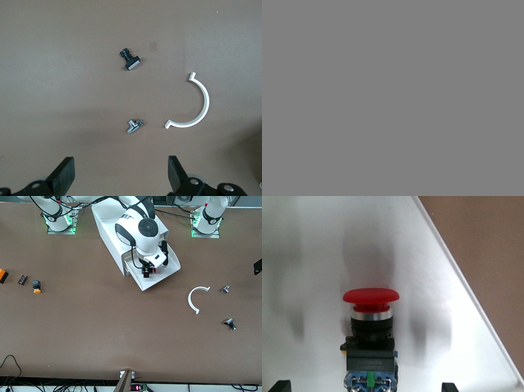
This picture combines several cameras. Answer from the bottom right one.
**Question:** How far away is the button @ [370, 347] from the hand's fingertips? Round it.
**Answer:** It measures 3 cm.

